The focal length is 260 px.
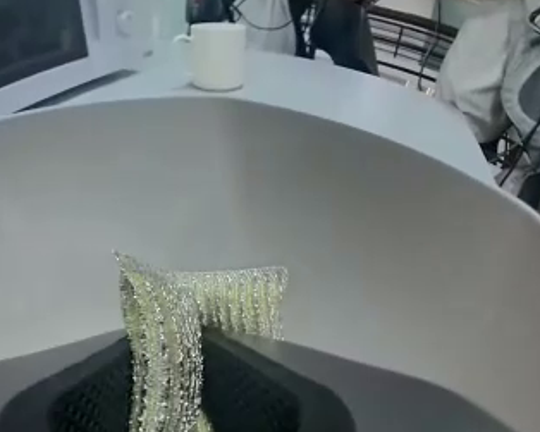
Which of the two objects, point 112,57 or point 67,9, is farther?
point 112,57

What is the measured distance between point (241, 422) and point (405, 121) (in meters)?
0.427

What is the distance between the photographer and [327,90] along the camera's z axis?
1.405 ft

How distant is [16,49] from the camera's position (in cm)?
18.6

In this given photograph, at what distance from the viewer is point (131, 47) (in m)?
0.359

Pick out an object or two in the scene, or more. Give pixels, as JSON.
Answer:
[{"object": "pan bowl", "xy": [54, 221]}, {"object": "yellow-green mesh scrubber", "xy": [171, 431]}]

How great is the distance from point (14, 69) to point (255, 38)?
668 mm

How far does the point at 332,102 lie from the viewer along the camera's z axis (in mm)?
387

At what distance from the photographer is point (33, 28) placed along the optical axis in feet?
0.641

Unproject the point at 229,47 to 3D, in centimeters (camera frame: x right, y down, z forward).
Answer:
(-4.2, -23.0, 31.7)

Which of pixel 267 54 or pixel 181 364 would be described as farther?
pixel 267 54

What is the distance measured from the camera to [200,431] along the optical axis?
8.7 centimetres

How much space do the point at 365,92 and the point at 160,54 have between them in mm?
456

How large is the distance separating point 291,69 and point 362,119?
0.739ft

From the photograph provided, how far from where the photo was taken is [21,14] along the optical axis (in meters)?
0.171

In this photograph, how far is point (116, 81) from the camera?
35.6cm

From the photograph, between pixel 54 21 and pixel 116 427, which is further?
pixel 54 21

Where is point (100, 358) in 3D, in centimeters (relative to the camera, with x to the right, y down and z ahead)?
(-5.0, 4.7, 6.5)
